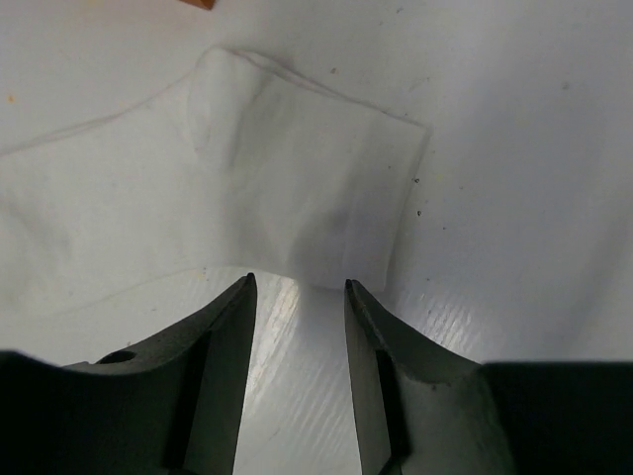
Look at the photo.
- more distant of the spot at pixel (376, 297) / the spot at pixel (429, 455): The spot at pixel (376, 297).
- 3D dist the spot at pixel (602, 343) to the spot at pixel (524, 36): 0.140 m.
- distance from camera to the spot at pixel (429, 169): 0.177 m.
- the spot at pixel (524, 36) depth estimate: 0.168 m.
